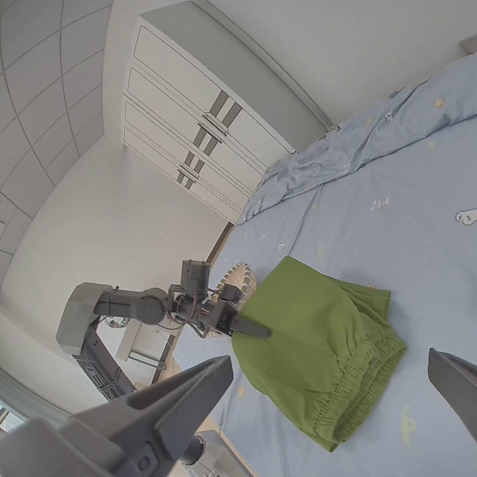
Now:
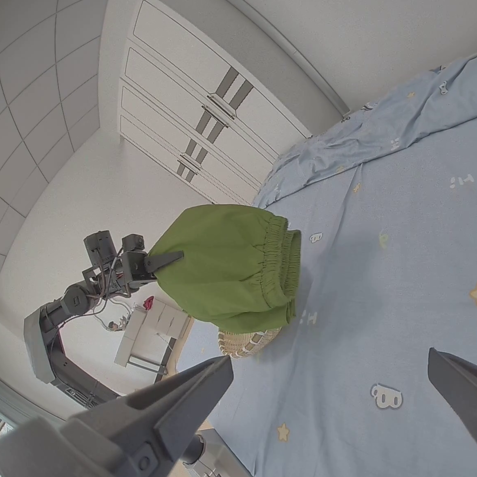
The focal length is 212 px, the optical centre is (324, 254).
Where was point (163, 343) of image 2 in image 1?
[162, 340]
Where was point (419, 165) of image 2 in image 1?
[357, 188]
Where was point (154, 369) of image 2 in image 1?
[154, 364]
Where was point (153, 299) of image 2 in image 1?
hidden
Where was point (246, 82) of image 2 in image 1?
[235, 104]
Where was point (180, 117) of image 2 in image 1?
[178, 132]
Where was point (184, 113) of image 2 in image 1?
[182, 128]
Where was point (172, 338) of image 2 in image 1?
[171, 335]
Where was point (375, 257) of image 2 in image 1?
[312, 263]
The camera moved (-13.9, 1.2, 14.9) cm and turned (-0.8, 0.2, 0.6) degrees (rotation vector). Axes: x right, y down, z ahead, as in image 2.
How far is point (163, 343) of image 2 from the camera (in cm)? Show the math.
Same point in image 1: (162, 340)
Lens distortion: too large to triangulate
Depth ≈ 253.8 cm
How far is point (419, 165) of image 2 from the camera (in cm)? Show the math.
Same point in image 1: (357, 188)
Lens distortion: too large to triangulate
Depth ≈ 48.2 cm
